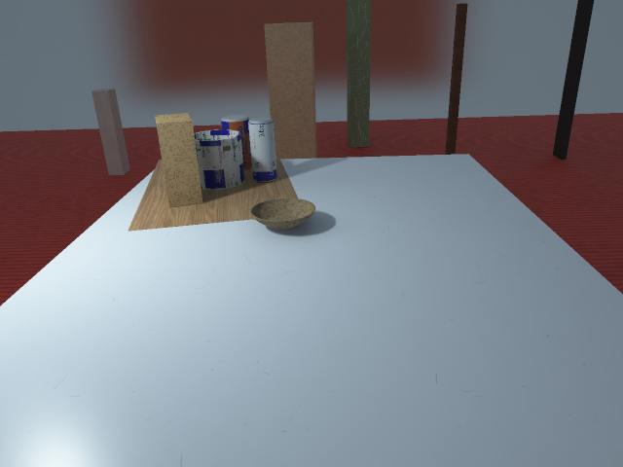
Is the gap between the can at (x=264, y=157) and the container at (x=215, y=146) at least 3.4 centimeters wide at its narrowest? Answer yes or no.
No
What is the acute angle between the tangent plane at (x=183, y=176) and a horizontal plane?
90 degrees
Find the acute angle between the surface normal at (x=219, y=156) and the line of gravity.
90 degrees
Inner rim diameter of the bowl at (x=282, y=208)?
10.7 centimeters
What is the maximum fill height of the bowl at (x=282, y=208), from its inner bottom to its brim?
2.2 centimeters
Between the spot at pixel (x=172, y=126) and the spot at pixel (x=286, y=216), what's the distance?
26.6 centimeters
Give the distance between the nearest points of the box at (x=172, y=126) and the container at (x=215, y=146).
1.0 centimeters
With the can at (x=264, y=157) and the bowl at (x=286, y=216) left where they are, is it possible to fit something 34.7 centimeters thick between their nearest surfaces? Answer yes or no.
No
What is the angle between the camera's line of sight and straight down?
67 degrees
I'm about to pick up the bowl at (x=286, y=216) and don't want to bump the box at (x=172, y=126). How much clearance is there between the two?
14.9 centimeters
